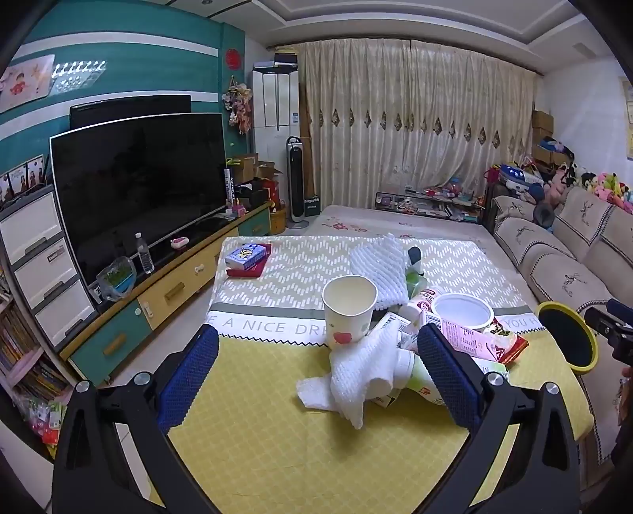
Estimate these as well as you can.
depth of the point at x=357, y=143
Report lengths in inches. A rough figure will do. About 102 in.
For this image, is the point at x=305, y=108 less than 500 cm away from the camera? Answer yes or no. Yes
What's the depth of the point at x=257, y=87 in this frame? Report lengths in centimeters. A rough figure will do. About 200 cm.
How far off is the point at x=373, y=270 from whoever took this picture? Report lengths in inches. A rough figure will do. Roughly 15 in.
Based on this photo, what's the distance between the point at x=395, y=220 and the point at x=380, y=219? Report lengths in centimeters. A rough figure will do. roughly 14 cm
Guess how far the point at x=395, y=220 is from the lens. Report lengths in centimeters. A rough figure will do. That's 224 cm.
